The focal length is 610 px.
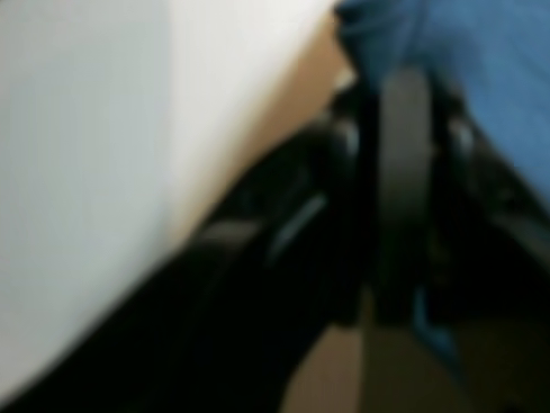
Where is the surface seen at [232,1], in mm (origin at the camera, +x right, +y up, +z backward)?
(-17, 84, -251)

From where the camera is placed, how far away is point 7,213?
0.791 feet

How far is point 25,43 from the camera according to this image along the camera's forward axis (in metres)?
0.254

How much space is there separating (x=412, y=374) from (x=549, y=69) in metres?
0.128

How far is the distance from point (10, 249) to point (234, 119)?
90 mm

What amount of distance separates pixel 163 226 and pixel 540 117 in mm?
147

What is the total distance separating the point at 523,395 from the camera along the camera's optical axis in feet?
0.244

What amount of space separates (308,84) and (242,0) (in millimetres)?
46

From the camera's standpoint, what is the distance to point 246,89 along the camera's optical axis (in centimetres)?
24.3

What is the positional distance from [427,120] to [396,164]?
0.033 ft

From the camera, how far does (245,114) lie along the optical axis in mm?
241

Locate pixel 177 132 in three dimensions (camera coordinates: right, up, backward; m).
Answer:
(-0.036, 0.029, -0.242)

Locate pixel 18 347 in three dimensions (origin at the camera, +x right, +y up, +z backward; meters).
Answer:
(-0.085, -0.046, -0.231)

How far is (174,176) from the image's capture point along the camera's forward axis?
0.783 feet

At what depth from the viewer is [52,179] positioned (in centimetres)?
24.2

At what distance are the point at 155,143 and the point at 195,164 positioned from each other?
0.017m

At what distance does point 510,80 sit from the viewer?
0.724 ft

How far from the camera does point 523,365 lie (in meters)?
0.074
